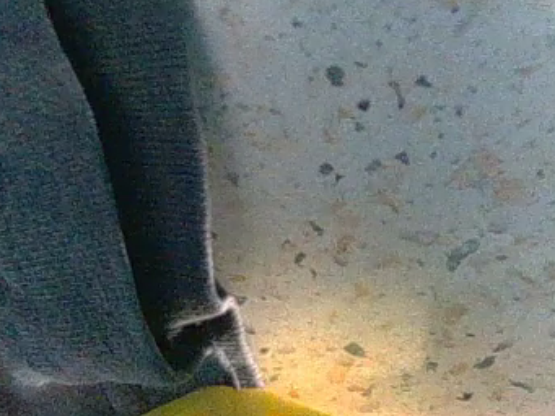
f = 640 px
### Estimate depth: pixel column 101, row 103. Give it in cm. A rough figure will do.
7 cm

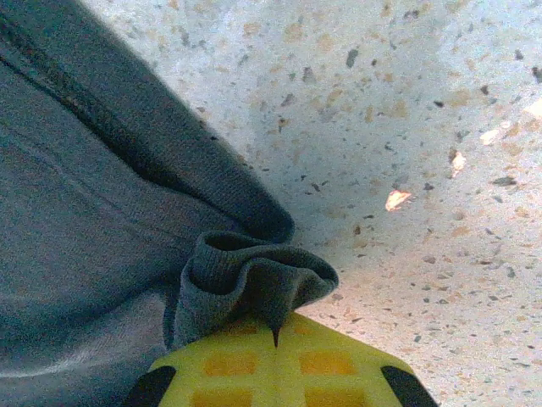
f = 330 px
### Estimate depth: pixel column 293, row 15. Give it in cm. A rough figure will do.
6 cm

